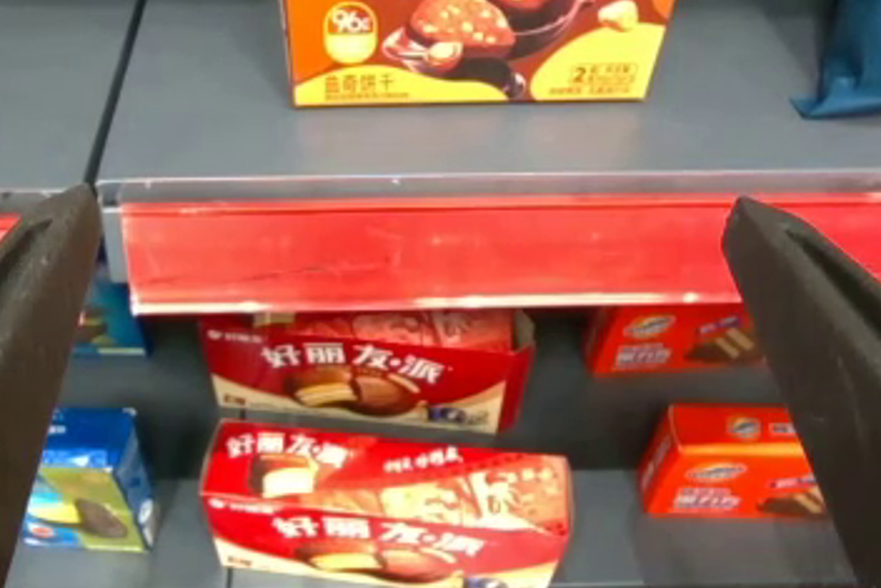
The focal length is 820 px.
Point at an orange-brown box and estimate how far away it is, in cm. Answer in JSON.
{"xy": [344, 506], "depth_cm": 51.6}
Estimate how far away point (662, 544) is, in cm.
59.5
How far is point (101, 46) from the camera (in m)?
0.347
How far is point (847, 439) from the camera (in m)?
0.093
